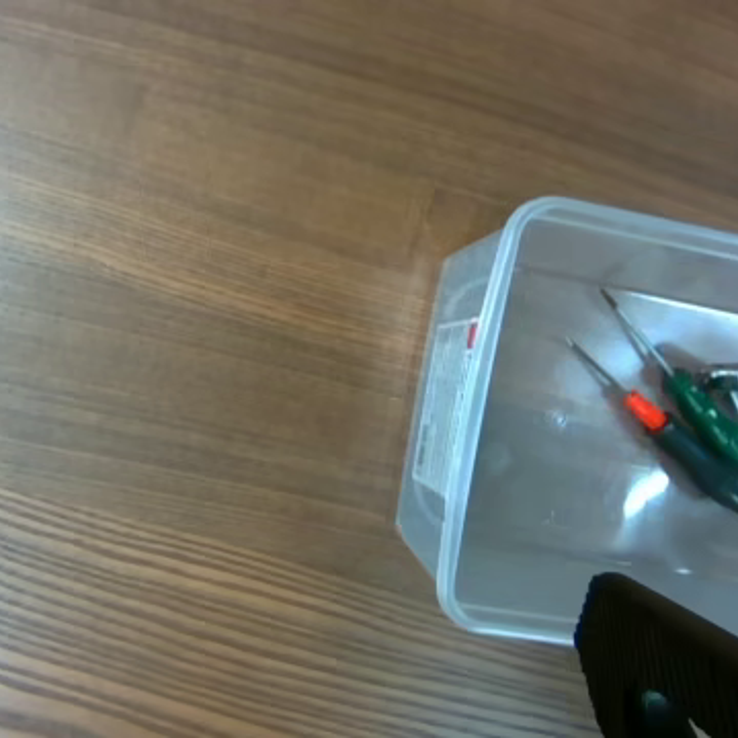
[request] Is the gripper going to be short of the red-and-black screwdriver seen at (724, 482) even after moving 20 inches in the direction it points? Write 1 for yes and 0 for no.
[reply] 0
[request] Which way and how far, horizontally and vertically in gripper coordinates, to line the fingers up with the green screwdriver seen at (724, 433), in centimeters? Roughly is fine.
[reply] Right: 26 centimeters, then down: 13 centimeters.
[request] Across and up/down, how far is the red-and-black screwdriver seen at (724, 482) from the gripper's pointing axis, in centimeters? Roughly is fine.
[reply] Right: 26 centimeters, then down: 15 centimeters.
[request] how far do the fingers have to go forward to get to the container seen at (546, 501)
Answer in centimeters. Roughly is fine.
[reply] 24 centimeters.
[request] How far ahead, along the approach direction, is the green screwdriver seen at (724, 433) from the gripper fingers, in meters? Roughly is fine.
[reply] 0.25 meters.
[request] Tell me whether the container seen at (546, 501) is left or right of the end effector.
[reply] Right.
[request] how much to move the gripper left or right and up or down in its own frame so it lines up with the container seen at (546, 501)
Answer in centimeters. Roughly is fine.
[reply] Right: 16 centimeters, then down: 16 centimeters.
